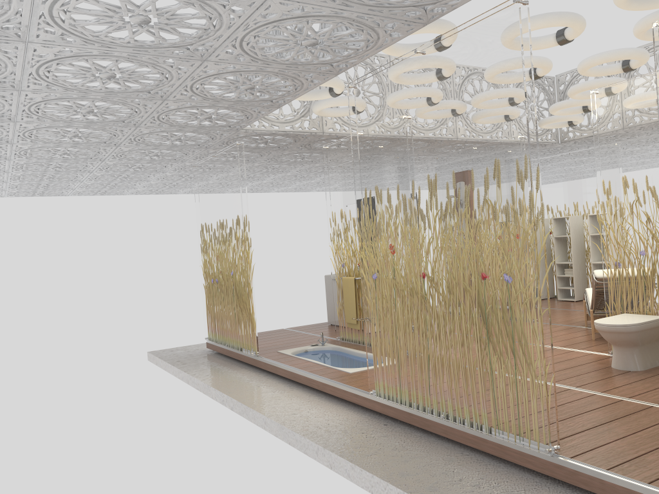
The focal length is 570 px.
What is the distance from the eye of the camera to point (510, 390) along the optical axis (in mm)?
3433

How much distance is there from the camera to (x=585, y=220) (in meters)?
9.91

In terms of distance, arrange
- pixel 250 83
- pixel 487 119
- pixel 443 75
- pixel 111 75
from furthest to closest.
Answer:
pixel 250 83, pixel 111 75, pixel 443 75, pixel 487 119

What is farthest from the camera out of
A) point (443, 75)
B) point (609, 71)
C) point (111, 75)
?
point (609, 71)

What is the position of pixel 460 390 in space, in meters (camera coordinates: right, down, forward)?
(0.87, 0.96, 3.81)

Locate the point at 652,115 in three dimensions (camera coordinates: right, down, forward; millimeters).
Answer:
(2876, -1170, 5075)

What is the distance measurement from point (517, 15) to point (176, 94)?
130 inches

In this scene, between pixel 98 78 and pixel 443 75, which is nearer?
pixel 443 75

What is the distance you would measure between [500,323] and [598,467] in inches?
36.3

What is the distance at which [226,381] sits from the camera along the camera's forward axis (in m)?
6.40

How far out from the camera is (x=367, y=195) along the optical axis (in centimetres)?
460

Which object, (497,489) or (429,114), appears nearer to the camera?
(497,489)

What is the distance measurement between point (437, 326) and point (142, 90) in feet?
11.0

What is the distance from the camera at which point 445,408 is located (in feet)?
13.0

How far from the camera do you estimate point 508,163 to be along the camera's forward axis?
3.34m

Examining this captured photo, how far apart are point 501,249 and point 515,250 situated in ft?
0.37

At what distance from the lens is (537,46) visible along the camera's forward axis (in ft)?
17.7

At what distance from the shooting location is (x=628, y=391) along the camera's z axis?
172 inches

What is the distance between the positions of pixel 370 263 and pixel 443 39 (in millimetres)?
1787

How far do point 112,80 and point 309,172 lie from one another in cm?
712

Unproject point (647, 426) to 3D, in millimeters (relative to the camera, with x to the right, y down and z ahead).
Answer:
(1996, 1131, 3587)

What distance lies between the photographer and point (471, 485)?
10.9ft

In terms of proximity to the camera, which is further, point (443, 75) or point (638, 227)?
point (638, 227)
